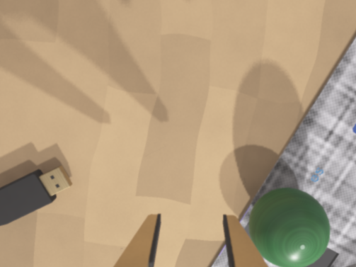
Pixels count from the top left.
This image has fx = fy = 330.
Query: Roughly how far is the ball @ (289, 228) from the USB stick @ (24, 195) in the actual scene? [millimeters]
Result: Approx. 134 mm.
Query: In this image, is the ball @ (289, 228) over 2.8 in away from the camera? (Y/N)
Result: Y.
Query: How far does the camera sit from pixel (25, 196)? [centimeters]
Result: Approx. 17.5 cm.
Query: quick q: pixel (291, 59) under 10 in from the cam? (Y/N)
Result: Y.
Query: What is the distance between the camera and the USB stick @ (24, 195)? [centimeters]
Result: Approx. 17.5 cm.
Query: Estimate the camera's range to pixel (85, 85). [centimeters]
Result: Approx. 17.3 cm.
